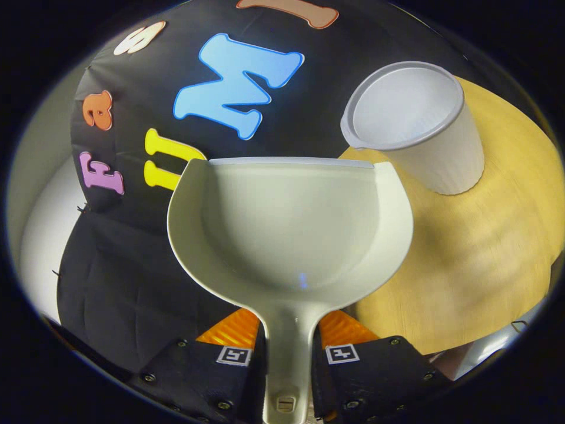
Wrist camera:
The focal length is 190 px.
Is pixel x=127, y=182 more remote from the camera than pixel x=398, y=216? Answer yes or no.
yes
Tell me whether pixel x=155, y=138 is closer to the camera than pixel x=312, y=285. Answer yes or no.
no
Hey, which is nearer the camera, pixel x=344, y=323 or pixel x=205, y=112?
pixel x=344, y=323
Distance of pixel x=127, y=182 relative to pixel x=178, y=281?
approximately 25.3 inches
Say how far pixel x=344, y=323 is from pixel x=155, y=138.
approximately 27.2 inches
Measure how far pixel x=205, y=112 and pixel x=398, y=216 are from each other.
approximately 21.0 inches
